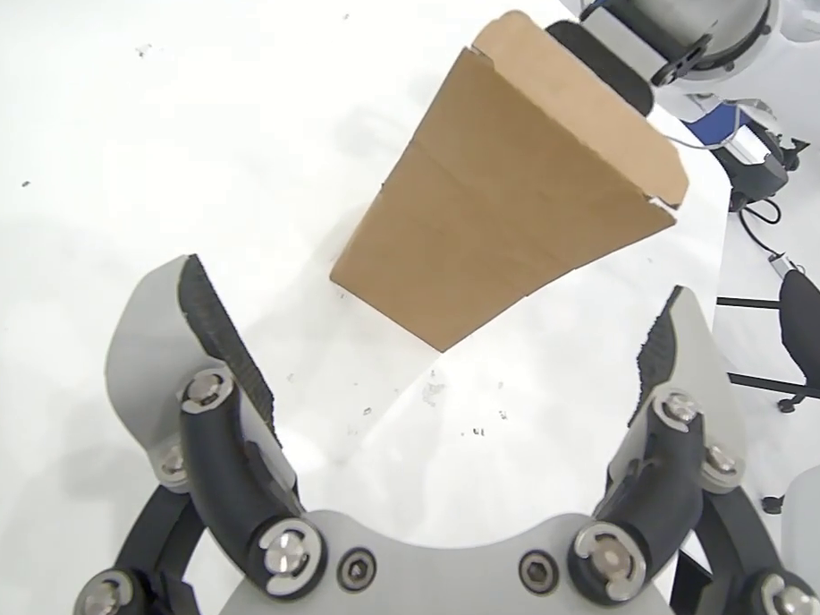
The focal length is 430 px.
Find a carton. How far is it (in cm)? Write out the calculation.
Pixel: (505, 201)
Edge pixels: (413, 137), (598, 259)
Size in pixels = sqrt((598 - 413)^2 + (259 - 137)^2) = 222 px
Actual size: about 7.8 cm
Distance = focal length * actual size / size in pixels = 430 * 7.8 / 222 = 15.1 cm
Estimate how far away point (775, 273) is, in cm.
235.9
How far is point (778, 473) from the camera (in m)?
1.486
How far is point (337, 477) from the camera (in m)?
0.193
